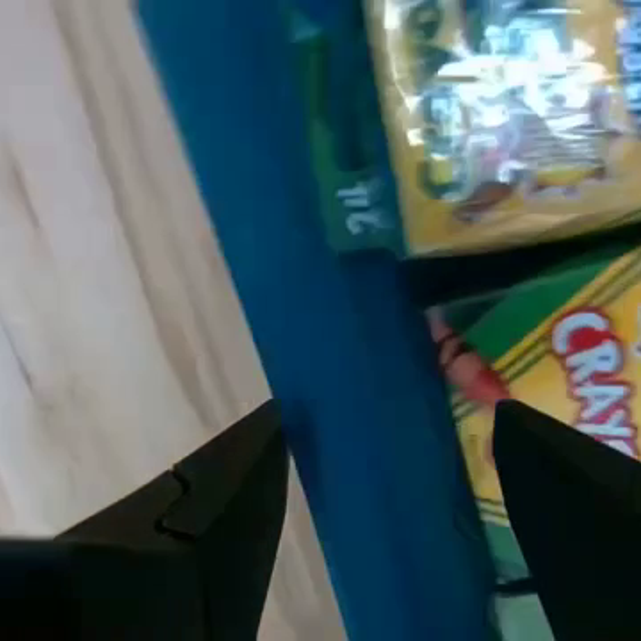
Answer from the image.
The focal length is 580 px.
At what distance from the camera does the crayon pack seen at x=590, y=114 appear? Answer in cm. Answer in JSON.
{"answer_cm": 10.7}

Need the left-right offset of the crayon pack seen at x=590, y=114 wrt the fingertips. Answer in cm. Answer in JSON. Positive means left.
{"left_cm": -3.7}

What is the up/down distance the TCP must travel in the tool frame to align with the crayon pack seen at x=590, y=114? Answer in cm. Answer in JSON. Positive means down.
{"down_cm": -5.4}

